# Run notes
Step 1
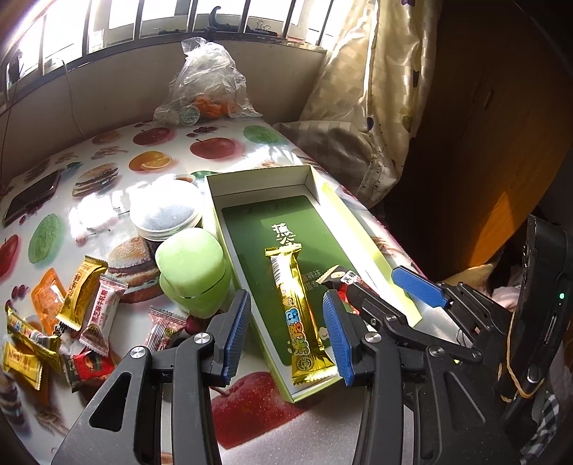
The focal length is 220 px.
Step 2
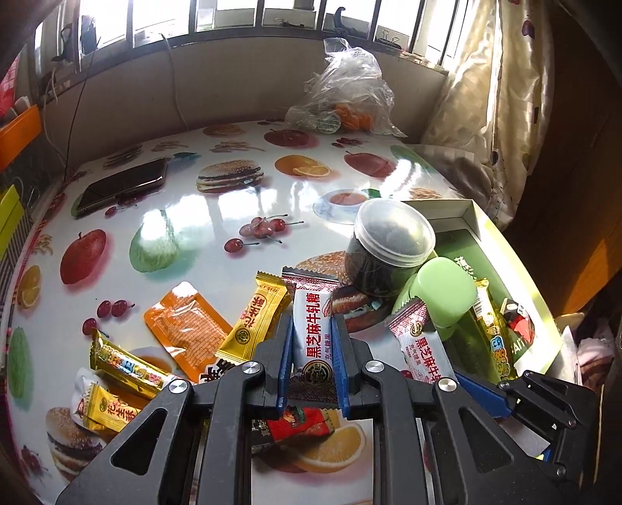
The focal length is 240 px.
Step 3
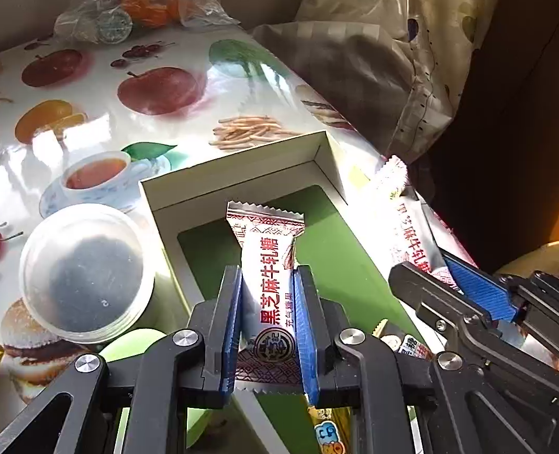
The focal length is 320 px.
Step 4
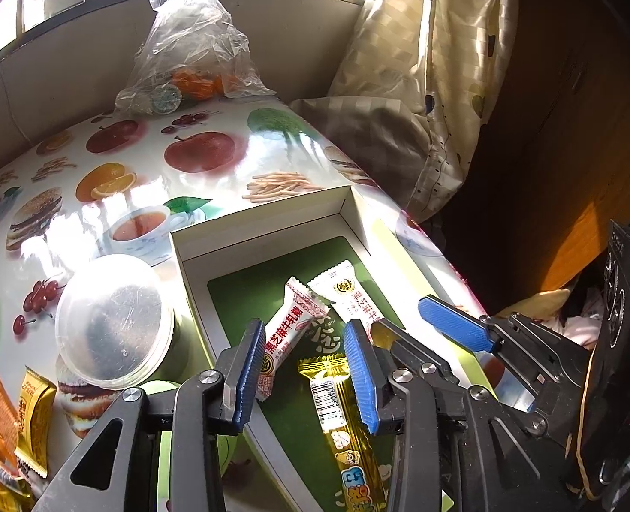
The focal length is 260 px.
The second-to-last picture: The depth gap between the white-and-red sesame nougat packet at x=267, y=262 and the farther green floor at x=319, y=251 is 4 inches.
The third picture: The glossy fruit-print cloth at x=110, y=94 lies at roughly 11 inches from the camera.
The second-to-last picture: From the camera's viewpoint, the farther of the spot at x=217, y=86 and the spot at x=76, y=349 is the spot at x=217, y=86.
